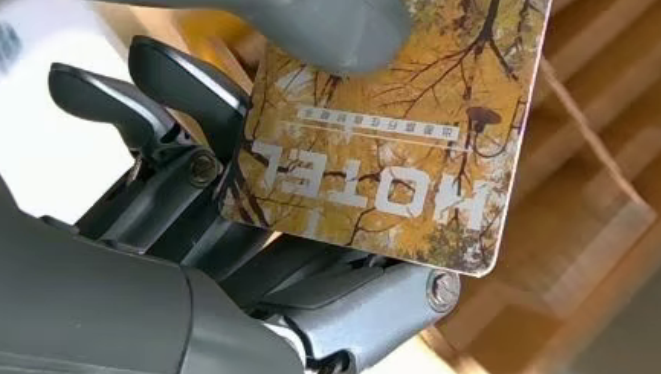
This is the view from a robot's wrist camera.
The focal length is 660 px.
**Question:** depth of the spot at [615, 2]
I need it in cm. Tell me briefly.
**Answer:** 26.9 cm or so.

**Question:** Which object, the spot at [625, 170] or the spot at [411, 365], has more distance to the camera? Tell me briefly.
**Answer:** Farther: the spot at [411, 365]

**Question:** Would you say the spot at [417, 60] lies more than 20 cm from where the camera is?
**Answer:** no

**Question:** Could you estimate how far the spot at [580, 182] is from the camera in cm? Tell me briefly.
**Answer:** Looks like 27.3 cm.

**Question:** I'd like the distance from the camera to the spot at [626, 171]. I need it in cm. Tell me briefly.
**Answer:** Estimated at 28.5 cm.

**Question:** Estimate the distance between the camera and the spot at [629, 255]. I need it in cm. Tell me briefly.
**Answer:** Roughly 26.4 cm.

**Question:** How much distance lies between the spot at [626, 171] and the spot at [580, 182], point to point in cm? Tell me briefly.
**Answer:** Best guess: 3.0 cm.

